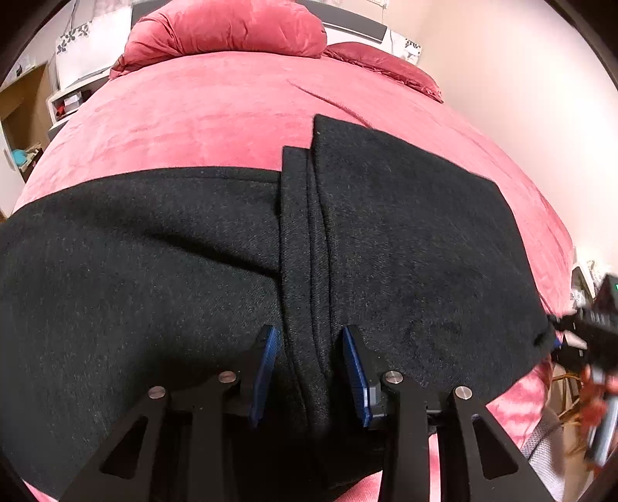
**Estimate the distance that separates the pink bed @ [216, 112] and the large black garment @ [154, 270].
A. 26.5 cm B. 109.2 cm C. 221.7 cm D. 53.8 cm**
A

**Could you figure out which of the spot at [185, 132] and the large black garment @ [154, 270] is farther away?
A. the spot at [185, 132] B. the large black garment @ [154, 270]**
A

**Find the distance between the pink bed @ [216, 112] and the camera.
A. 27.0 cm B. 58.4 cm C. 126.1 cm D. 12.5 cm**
A

